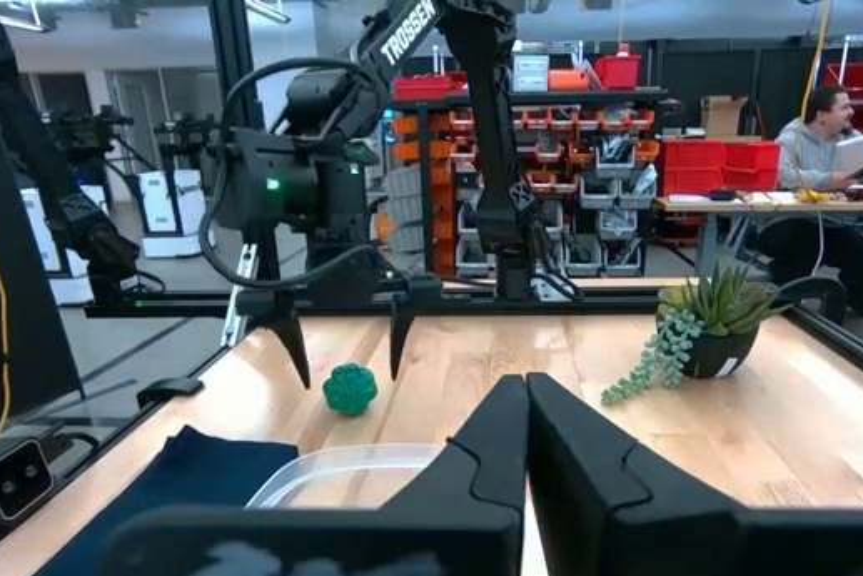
Does the dark green rounded toy pepper measure under 1 inch across? Reply YES or NO. Answer: NO.
Would a person carrying the dark green rounded toy pepper over to the navy cloth located at x=209, y=469 have to move it toward the right or the left side of the photo? Answer: Left.
